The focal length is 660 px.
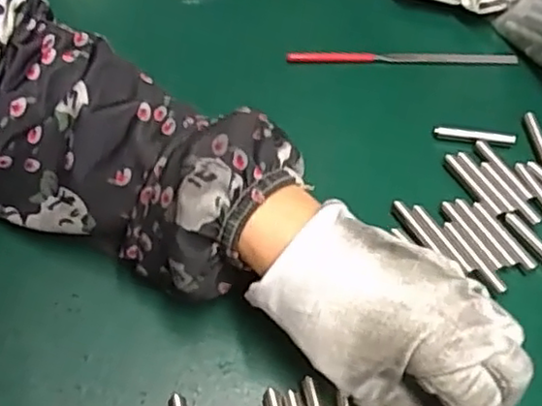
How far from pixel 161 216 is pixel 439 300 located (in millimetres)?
120

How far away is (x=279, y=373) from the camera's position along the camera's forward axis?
305 millimetres

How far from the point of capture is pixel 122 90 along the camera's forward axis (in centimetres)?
30.7

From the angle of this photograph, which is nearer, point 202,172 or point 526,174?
point 202,172

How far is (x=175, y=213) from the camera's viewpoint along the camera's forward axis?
27.3 cm

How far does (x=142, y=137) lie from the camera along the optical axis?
29.4cm

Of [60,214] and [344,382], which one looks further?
[60,214]

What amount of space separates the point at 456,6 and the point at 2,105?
0.326 metres

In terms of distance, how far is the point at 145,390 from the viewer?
11.45 inches

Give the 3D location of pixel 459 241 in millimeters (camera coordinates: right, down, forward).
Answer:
(101, 21, 355)

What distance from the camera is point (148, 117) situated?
30.1cm

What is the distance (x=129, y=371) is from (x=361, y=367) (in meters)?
0.106

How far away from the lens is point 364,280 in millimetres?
260

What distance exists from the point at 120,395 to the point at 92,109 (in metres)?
0.128

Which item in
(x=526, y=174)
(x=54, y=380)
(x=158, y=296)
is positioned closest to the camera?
(x=54, y=380)

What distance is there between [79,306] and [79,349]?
22mm

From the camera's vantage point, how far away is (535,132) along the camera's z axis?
41.4 cm

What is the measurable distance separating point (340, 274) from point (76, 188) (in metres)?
0.130

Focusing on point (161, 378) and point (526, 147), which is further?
point (526, 147)

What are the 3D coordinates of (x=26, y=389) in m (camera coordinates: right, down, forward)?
(-0.106, 0.081, 0.283)

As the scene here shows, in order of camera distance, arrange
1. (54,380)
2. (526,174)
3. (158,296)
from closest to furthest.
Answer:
(54,380) → (158,296) → (526,174)

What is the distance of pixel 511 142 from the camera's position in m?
0.406

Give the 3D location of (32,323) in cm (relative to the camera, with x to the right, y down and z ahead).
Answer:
(-11.0, 5.6, 30.4)
